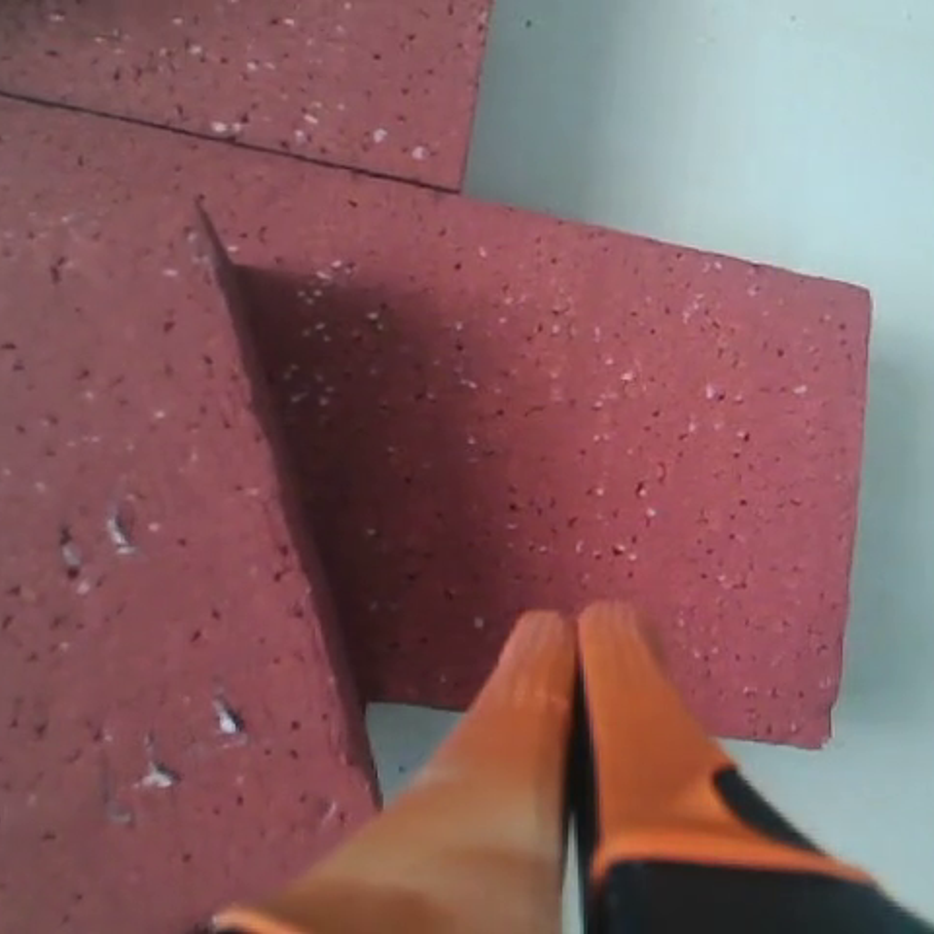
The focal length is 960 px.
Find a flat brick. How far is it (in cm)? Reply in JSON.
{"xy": [610, 448], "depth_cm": 23.0}
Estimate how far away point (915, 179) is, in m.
0.316
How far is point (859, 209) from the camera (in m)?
0.310
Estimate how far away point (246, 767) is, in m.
0.158
